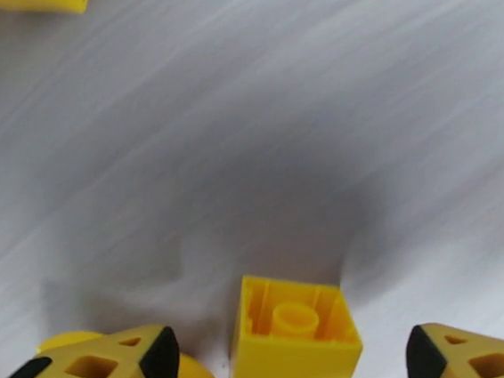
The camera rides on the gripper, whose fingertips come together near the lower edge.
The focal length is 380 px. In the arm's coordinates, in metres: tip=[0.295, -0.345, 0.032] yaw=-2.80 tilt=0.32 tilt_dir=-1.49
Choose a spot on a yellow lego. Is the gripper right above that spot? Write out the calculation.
Yellow lego: pixel (296, 349)
Where the gripper would land: (289, 355)
Error right in the image ~ 0.001 m
Error up in the image ~ 0.009 m
Image right, in the arm's axes = (cos(yaw), sin(yaw)) = (cos(-2.80), sin(-2.80)) = (-0.942, -0.335)
Image up, in the arm's axes = (-sin(yaw), cos(yaw)) = (0.335, -0.942)
Move = error right * image right + error up * image up = 0.001 * (-0.942, -0.335) + 0.009 * (0.335, -0.942) = (0.002, -0.009) m
Target = tip + move = (0.295, -0.345) + (0.002, -0.009) = (0.297, -0.354) m
Length of the move = sqrt(0.002**2 + (-0.009)**2) = 0.009 m
Lined up (within 0.02 m)? 0.009 < 0.02, so yes
